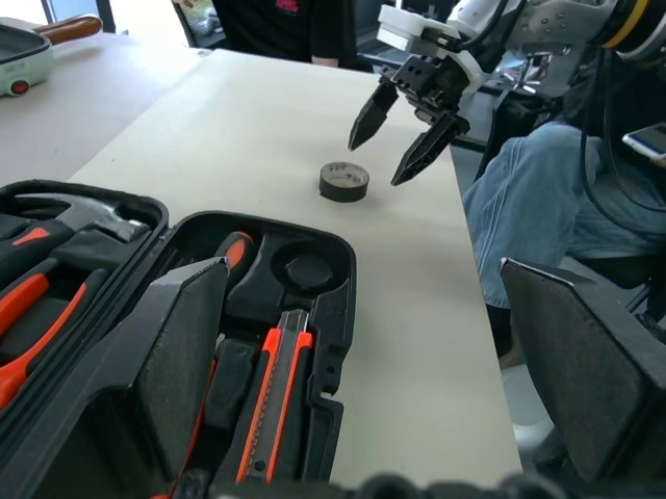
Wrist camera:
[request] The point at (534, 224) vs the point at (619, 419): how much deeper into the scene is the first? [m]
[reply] 0.754 meters
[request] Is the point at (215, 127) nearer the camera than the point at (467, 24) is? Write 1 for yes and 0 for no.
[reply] 0
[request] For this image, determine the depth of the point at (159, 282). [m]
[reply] 0.079 meters
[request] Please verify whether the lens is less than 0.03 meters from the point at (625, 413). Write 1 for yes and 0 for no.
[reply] 0
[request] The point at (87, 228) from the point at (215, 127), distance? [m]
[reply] 0.244 meters
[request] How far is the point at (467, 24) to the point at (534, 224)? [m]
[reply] 0.580 meters
